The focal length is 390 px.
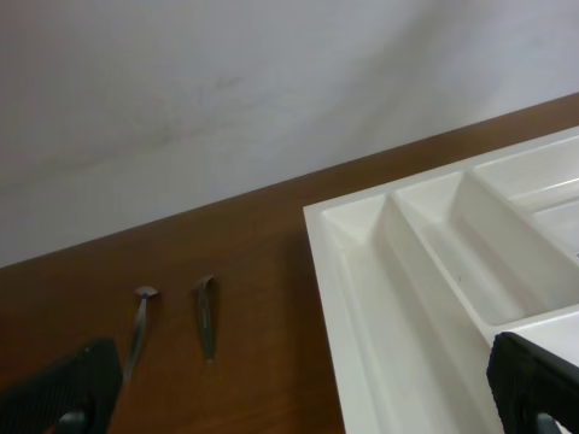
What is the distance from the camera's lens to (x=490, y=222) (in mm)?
360

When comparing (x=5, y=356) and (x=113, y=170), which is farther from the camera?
(x=113, y=170)

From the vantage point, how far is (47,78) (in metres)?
0.561

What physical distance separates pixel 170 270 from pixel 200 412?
23.5 centimetres

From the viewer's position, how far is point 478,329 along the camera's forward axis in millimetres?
236

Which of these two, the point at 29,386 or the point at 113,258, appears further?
the point at 113,258

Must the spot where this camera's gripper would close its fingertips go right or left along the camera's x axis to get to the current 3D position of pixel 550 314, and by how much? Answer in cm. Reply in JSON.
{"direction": "right", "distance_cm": 15.2}

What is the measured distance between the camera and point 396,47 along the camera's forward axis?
55.9 centimetres

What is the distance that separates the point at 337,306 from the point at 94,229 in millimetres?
527

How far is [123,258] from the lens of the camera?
580 mm

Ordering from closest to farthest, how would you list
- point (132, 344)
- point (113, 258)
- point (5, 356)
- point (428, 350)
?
point (428, 350)
point (132, 344)
point (5, 356)
point (113, 258)

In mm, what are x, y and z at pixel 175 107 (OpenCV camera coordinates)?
(-167, -161, 585)

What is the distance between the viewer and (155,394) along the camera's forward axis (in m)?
0.342

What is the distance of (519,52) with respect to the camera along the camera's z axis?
1.859 feet

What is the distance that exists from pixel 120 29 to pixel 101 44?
0.108 ft

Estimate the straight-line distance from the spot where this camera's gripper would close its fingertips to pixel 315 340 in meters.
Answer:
0.256

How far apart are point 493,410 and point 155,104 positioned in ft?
1.815

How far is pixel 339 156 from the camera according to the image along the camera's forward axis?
629 mm

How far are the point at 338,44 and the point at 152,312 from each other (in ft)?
1.419

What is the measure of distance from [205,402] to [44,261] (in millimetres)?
483

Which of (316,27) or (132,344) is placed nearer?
(132,344)

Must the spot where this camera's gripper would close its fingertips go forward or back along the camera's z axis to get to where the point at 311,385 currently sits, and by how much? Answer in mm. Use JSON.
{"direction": "forward", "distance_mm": 208}

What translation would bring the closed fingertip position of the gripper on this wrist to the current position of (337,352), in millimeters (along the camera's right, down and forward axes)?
(27, 54, 156)

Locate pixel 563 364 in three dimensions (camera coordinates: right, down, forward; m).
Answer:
(0.052, 0.028, 0.071)

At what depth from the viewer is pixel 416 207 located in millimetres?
414

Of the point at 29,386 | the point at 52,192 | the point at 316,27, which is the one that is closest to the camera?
the point at 29,386

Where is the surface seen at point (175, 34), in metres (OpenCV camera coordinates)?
(-0.155, -0.250, 0.541)
